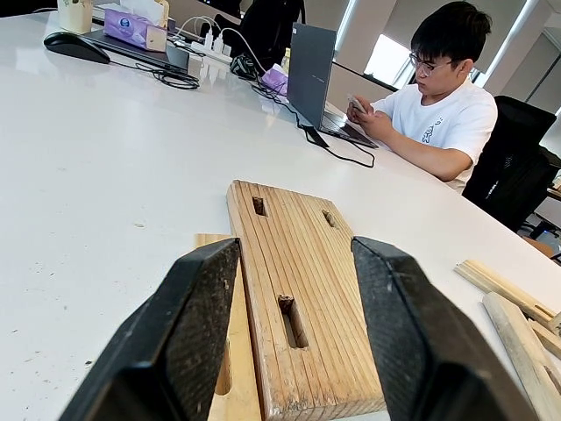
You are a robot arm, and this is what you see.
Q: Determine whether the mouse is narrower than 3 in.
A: yes
